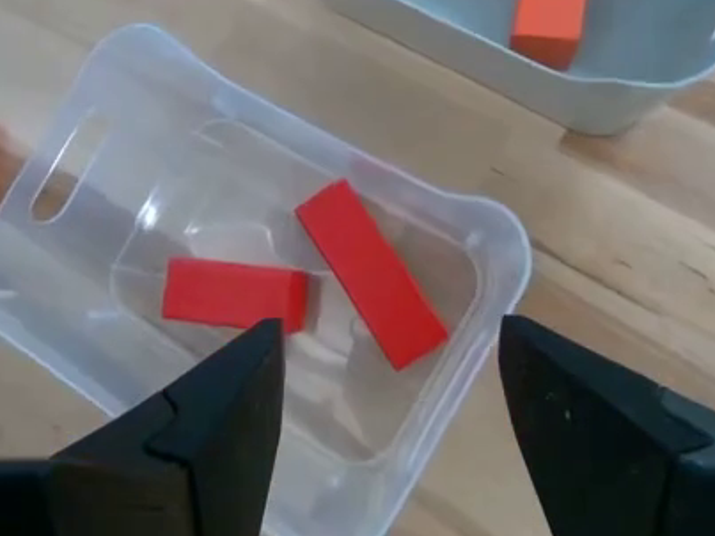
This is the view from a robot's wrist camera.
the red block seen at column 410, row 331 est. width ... 0.028m.
